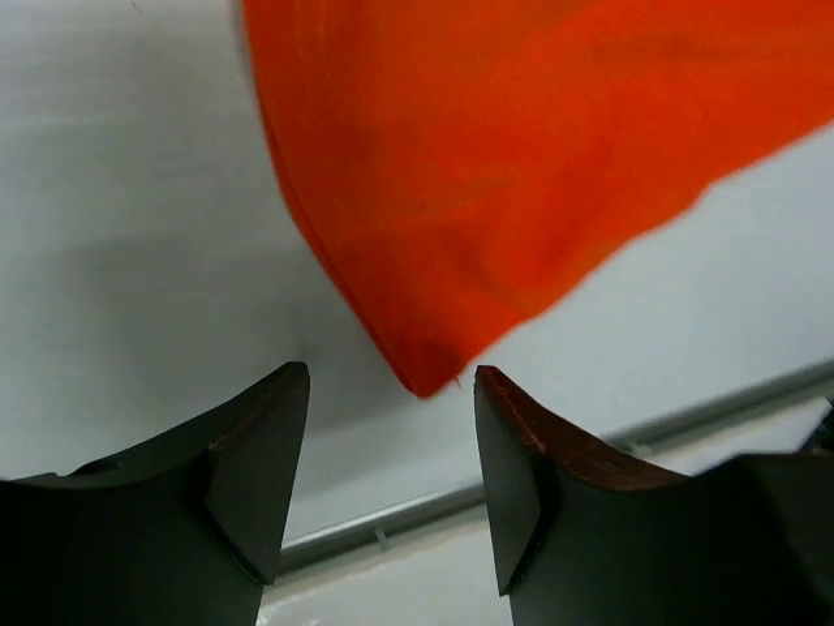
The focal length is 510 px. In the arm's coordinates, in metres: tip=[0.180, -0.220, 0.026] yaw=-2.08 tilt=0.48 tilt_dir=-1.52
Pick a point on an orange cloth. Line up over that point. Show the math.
Orange cloth: pixel (471, 149)
Where the gripper would land: (372, 347)
Gap right in the image: about 0.029 m
Gap up in the image: about 0.059 m
Image right, in the arm's axes = (cos(yaw), sin(yaw)) = (cos(-2.08), sin(-2.08)) = (-0.487, -0.873)
Image up, in the arm's axes = (-sin(yaw), cos(yaw)) = (0.873, -0.487)
Move = gap right * image right + gap up * image up = 0.029 * (-0.487, -0.873) + 0.059 * (0.873, -0.487) = (0.037, -0.054) m
Target = tip + move = (0.180, -0.220) + (0.037, -0.054) = (0.217, -0.274) m
Length of the move = sqrt(0.037^2 + (-0.054)^2) = 0.065 m
Lined up already (within 0.02 m)? 0.065 >= 0.02, so no
